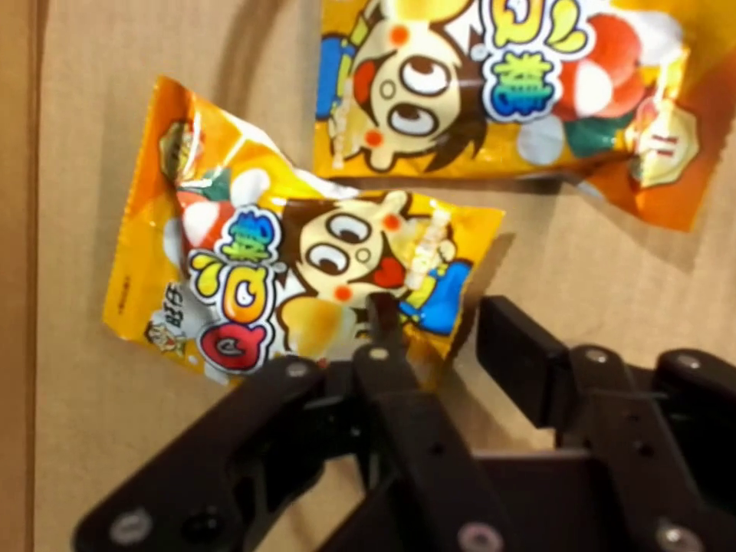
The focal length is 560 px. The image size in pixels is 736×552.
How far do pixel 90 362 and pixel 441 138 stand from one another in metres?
0.156

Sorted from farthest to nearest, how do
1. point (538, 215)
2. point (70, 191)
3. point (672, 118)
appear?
point (70, 191) → point (538, 215) → point (672, 118)

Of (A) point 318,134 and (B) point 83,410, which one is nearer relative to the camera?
(A) point 318,134

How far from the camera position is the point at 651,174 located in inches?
5.81

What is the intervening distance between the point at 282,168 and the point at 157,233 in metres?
0.046

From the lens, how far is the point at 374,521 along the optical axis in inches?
3.25

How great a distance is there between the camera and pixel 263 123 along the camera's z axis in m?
0.181

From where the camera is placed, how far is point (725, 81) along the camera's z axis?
0.461ft

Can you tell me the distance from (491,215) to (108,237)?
5.38 inches

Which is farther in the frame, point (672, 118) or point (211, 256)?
point (211, 256)

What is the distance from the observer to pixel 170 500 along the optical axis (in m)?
0.083

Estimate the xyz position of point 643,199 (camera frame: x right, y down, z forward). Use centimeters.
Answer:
(7.2, -2.0, 15.0)

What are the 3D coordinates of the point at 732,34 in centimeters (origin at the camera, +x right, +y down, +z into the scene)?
(8.7, -5.8, 13.8)

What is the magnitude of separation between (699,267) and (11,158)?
0.229 metres

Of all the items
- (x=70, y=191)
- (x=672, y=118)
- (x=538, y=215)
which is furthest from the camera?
(x=70, y=191)

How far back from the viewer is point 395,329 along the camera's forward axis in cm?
14.4

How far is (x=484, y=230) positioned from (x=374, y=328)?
0.041m

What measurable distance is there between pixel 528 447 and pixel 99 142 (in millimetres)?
179

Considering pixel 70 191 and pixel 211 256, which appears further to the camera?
pixel 70 191

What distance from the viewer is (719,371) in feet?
0.398

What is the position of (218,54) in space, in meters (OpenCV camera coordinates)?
(-0.049, -0.072, 0.181)

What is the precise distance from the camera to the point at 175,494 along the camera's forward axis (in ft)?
0.275

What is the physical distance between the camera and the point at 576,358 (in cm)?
12.7
